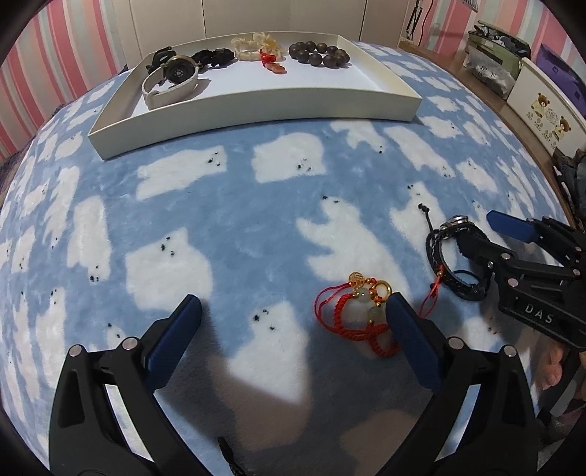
Prompt: How far is pixel (185, 151) from where the picture was taken in cm? Just the number.
Response: 15.8

Prompt: Does pixel (224, 226) lie farther from the camera than pixel (404, 79)? Return a boolean.
Response: False

Prompt: Pixel (184, 183) or pixel (416, 322): which one is nearer the camera?
Response: pixel (416, 322)

